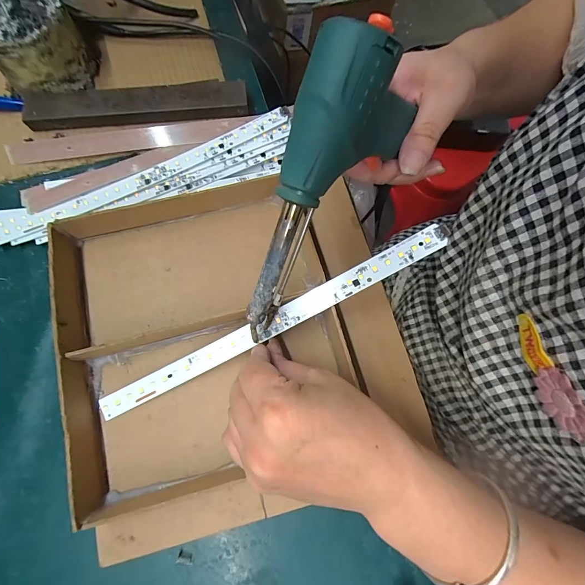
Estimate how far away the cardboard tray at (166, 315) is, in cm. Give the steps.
Edges: (162, 200), (162, 502)
Real size ≈ 23.7 cm
Size in pixels = 502 − 200 = 302 px
Focal length ≈ 320 px
Distance = focal length × real size / size in pixels = 320 × 23.7 / 302 = 25.1 cm
